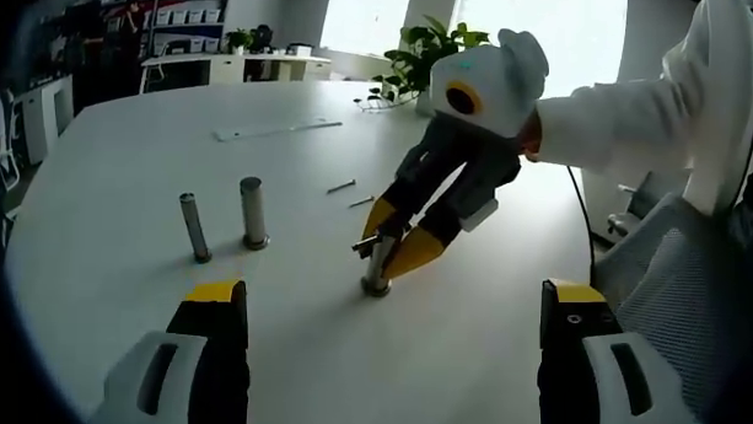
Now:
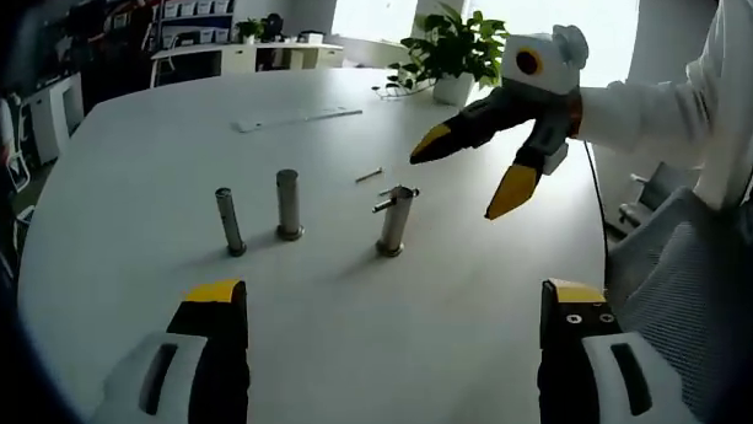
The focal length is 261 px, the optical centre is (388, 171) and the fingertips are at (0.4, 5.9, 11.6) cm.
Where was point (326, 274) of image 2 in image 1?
[289, 285]
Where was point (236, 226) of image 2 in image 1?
[200, 232]
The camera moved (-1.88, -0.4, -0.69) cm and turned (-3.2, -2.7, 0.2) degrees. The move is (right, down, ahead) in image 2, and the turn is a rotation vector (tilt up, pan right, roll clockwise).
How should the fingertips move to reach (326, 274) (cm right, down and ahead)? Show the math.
Match in image 1: (289, 285)
Lens distortion: too large to triangulate
Estimated depth ≈ 20.0 cm
Right of the camera ≈ -5.2 cm
Down from the camera ≈ 8.6 cm
From the fingertips = (right, down, depth) - fingertips = (-5.2, 8.6, 20.0) - (0.4, 5.9, 11.6) = (-5.6, 2.7, 8.4) cm
Between the fingers? no
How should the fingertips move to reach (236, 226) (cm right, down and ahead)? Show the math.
Match in image 1: (200, 232)
Lens distortion: too large to triangulate
Estimated depth ≈ 18.3 cm
Right of the camera ≈ -12.4 cm
Down from the camera ≈ 4.5 cm
From the fingertips = (right, down, depth) - fingertips = (-12.4, 4.5, 18.3) - (0.4, 5.9, 11.6) = (-12.8, -1.4, 6.7) cm
Between the fingers? no
